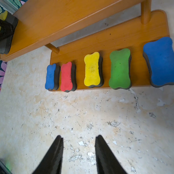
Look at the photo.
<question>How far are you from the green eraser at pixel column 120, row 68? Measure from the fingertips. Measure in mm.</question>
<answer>The fingertips are 141 mm from the green eraser at pixel column 120, row 68.</answer>
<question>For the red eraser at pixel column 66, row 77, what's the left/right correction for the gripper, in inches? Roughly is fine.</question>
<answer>Probably 1 in left.</answer>
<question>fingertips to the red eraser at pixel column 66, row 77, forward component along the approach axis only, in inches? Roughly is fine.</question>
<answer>Approx. 6 in.</answer>
